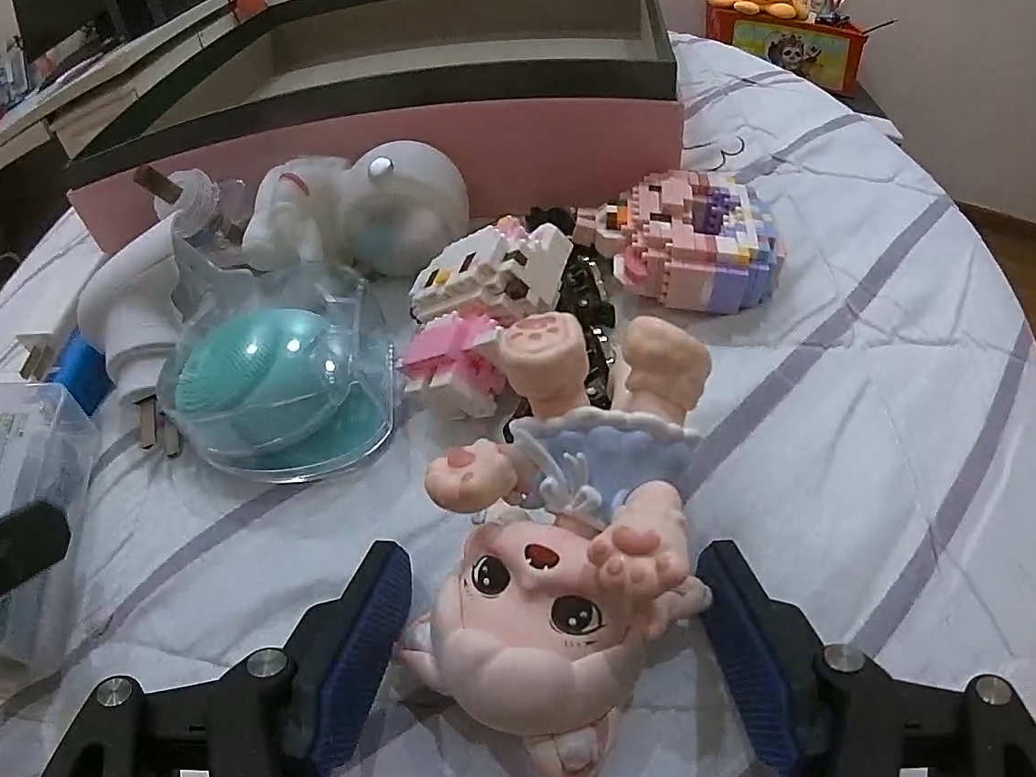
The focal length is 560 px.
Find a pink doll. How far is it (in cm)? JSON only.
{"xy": [543, 623], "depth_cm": 8.6}
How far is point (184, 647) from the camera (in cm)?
10.8
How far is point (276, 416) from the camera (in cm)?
12.6
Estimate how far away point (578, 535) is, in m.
0.09
